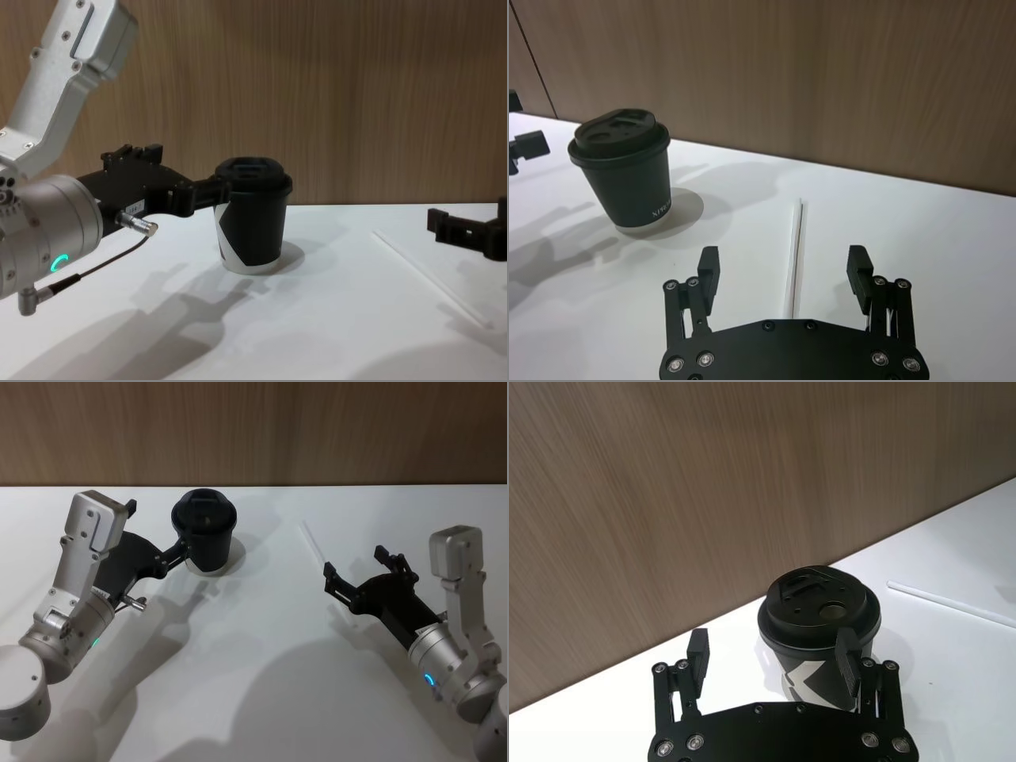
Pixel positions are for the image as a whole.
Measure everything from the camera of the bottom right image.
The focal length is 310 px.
Depth of the cup @ x=817, y=607 from the viewer? (in centimeters) No need to be exact. roughly 20 centimetres
depth from camera for the spot at x=944, y=454
(in centimeters) No need to be exact. roughly 49 centimetres
Estimate the camera's range to the spot at x=947, y=483. (in centimeters) No need to be exact. roughly 52 centimetres
is the spot at x=823, y=496 further away than 90 centimetres from cam
Return a boolean. false
Find the depth of the spot at x=912, y=531. (in centimeters) No need to be exact. roughly 50 centimetres
Determine the distance from the cup @ x=817, y=607 to the spot at x=919, y=673. (in centimeters) No need to be exact. roughly 14 centimetres
